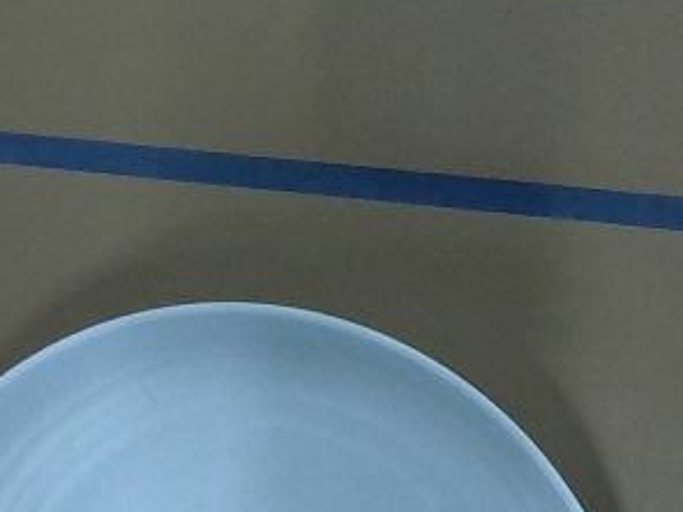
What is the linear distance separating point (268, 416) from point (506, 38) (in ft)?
0.436

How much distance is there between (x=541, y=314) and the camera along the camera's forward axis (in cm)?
31.6

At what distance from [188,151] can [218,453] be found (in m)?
0.091

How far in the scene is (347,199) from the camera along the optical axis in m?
0.325

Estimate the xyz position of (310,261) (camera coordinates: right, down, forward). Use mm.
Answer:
(-9, 2, 329)

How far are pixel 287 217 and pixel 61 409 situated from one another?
0.085 metres

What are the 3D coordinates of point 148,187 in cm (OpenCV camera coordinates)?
(-5.9, -2.1, 33.7)

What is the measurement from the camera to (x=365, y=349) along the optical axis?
0.305m

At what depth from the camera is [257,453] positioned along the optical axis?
1.082ft

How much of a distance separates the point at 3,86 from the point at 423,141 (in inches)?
5.24

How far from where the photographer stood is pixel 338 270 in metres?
0.328

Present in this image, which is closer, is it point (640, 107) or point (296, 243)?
point (640, 107)

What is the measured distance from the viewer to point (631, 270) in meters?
0.309

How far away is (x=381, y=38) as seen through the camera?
319 millimetres

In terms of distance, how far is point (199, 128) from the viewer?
1.092ft

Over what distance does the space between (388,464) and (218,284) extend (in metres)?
0.075

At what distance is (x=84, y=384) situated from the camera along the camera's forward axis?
1.062 feet

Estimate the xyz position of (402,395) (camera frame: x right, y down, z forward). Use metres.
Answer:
(0.018, 0.040, 0.310)

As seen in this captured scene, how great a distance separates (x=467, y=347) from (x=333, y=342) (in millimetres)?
42

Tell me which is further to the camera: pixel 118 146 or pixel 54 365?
pixel 118 146
